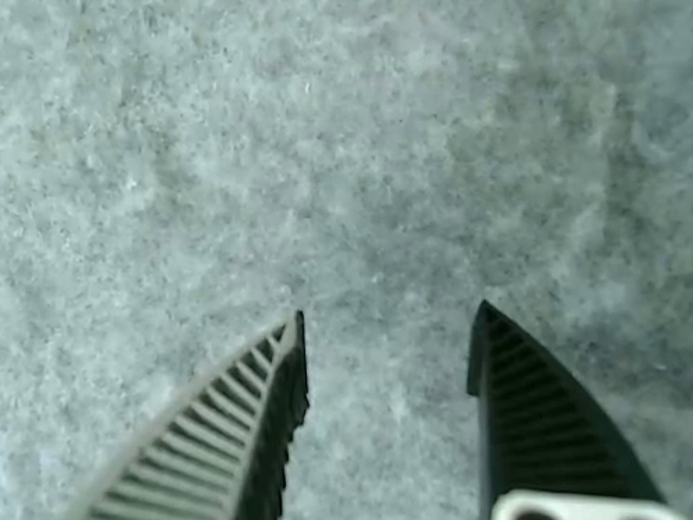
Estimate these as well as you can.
**Question:** The surface at (646, 151) and the surface at (36, 365): which of them is farther from the lens?
**Answer:** the surface at (36, 365)

**Question:** I'd like the distance from the camera to the surface at (434, 172).
**Answer:** 13.5cm

**Question:** what is distance of the surface at (69, 342) to the camera
**Answer:** 16.9cm

**Question:** So is the surface at (326, 265) further from the camera than 30cm, would you say?
**Answer:** nope

**Question:** Does the gap between the lens and the surface at (515, 200) exceed 9cm?
**Answer:** yep

